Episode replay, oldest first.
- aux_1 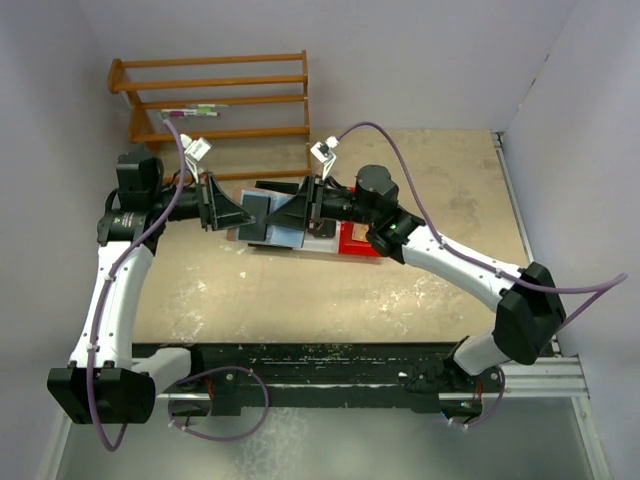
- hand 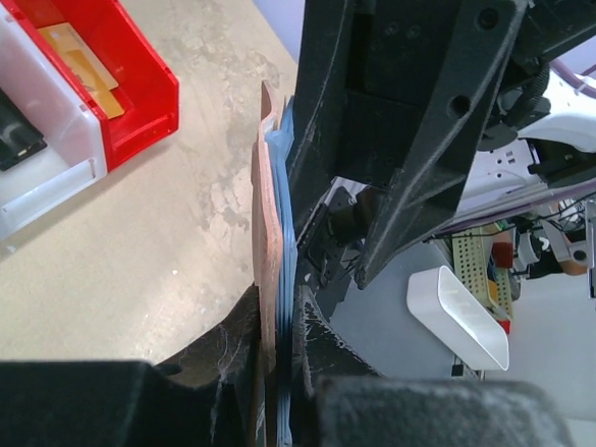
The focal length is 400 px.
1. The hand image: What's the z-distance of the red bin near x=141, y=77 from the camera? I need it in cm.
47.7 cm.
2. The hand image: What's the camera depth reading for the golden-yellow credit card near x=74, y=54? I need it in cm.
46.0 cm.
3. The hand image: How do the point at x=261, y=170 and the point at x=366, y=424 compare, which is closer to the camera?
The point at x=366, y=424.
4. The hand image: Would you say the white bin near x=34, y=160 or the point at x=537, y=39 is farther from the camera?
The white bin near x=34, y=160.
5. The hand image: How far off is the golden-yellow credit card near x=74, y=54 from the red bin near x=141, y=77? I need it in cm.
7.5 cm.
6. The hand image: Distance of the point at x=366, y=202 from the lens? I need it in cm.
63.2 cm.
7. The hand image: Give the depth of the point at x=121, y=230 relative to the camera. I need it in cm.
44.3 cm.
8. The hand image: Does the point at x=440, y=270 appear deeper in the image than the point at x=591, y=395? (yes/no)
No.
